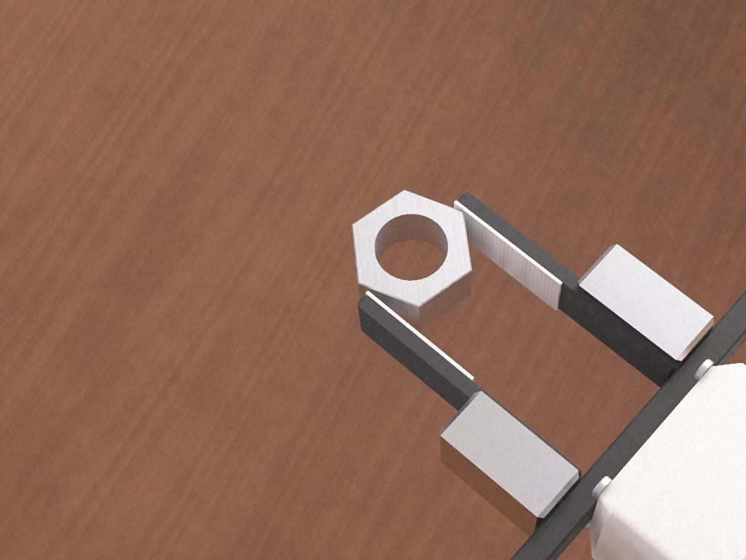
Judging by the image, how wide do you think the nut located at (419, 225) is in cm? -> 2.6 cm
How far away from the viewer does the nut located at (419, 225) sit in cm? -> 34.3 cm
